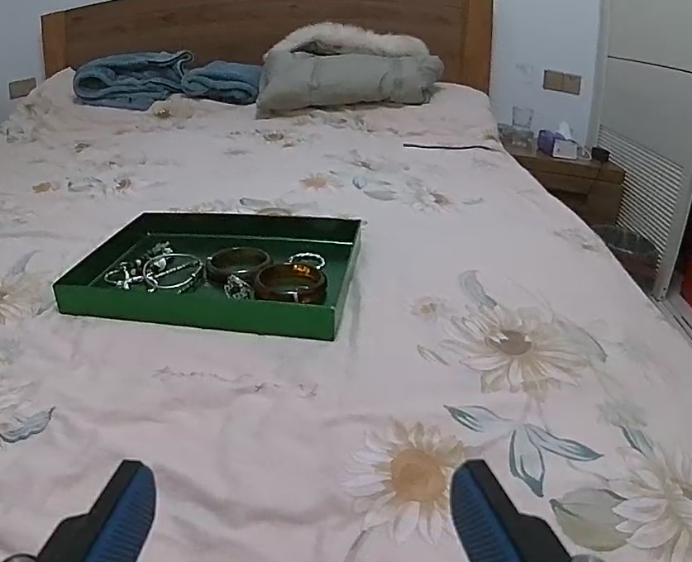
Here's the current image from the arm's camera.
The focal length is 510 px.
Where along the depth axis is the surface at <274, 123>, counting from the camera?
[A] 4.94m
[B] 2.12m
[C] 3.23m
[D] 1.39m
[D]
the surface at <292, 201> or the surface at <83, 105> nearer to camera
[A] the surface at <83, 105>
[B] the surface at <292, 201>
[B]
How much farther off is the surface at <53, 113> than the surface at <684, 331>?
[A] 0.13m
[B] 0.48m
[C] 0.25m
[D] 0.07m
[C]
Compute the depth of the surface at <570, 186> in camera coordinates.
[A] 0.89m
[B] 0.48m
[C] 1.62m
[C]
